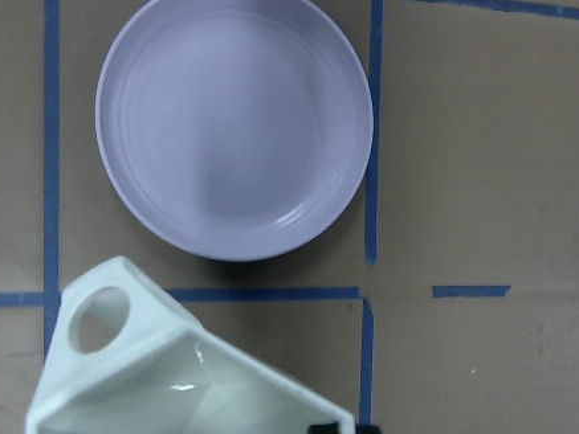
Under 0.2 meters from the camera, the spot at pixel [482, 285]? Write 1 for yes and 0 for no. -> 0
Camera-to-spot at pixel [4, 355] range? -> 0.43 meters.
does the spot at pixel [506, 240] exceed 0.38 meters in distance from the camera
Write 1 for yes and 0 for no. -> 1
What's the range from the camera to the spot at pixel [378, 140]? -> 0.49 meters.
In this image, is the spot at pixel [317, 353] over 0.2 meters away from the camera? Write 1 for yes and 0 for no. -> 1
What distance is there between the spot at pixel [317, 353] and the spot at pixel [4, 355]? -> 0.23 meters.
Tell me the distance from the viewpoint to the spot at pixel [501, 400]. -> 0.53 meters.
